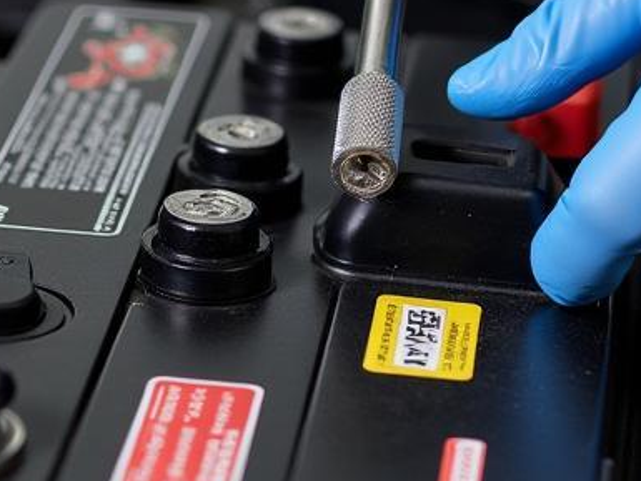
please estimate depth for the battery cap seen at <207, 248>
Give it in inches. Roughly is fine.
32 inches
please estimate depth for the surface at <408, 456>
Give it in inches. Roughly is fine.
30 inches
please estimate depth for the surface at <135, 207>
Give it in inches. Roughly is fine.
33 inches
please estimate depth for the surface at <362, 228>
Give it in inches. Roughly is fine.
33 inches
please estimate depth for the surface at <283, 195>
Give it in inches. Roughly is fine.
33 inches
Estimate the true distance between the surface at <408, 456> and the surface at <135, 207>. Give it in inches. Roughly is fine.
5 inches
